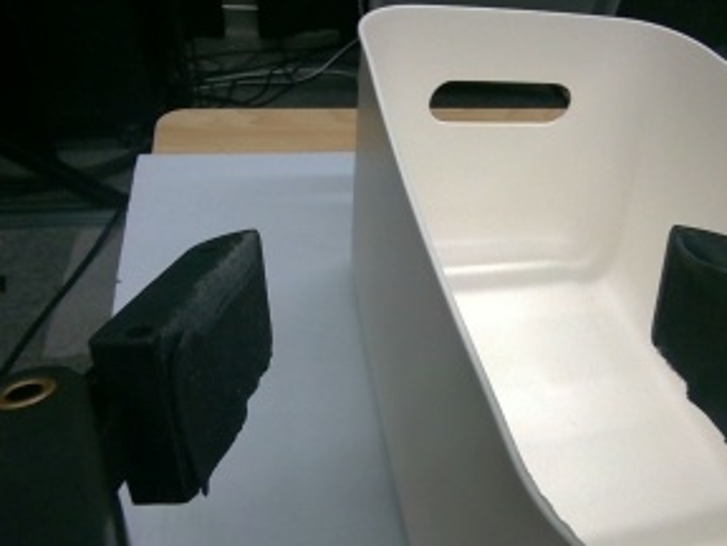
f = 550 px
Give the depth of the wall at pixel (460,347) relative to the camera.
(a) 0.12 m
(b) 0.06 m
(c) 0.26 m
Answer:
a
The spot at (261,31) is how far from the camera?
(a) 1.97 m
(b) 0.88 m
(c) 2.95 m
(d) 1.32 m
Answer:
a
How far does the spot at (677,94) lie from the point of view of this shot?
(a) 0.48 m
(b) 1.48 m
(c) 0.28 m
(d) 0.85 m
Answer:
c
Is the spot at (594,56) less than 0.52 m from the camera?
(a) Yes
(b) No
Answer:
a
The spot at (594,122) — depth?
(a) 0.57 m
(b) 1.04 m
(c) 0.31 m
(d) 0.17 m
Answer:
c
